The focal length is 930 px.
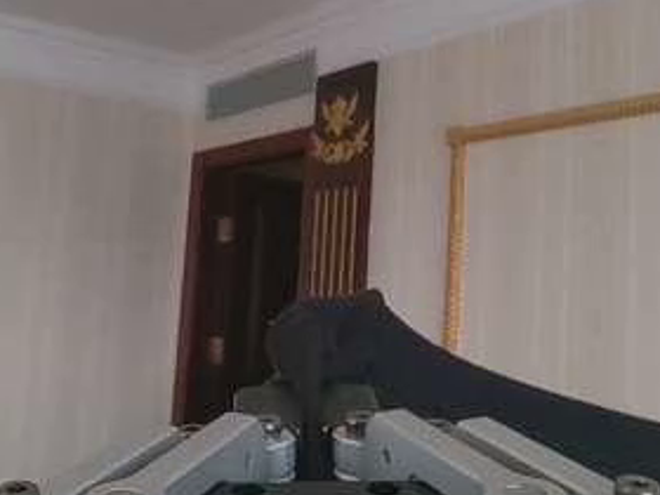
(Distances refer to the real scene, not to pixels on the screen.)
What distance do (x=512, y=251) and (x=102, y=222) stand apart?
180.6 centimetres

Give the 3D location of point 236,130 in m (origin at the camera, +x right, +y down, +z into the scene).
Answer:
(-0.364, -0.453, 3.564)

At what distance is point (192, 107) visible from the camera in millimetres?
3860

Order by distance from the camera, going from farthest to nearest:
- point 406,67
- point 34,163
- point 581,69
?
point 34,163
point 406,67
point 581,69

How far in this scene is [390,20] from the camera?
2.887 metres

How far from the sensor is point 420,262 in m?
2.694

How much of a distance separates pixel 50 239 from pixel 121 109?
23.73 inches

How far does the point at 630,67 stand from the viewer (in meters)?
2.203

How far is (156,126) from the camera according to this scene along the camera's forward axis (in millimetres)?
3762

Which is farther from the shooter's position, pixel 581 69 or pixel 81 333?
pixel 81 333

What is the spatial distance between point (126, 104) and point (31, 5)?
0.603 m

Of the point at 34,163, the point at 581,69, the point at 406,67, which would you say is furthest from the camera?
the point at 34,163

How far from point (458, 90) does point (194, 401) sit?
1721 millimetres

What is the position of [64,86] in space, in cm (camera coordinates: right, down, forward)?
(-103.7, -63.1, 352.3)

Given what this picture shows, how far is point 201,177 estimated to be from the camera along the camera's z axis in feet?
12.234

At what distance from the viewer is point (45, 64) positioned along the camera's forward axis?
3476 millimetres

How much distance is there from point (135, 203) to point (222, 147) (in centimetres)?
43.2

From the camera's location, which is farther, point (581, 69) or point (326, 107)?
point (326, 107)

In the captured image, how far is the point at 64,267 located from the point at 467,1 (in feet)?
6.017

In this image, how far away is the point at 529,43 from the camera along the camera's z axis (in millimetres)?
2451

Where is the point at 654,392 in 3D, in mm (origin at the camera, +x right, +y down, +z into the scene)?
(693, 309, 2087)

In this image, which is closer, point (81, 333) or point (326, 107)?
point (326, 107)

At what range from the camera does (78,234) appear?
3.549 metres
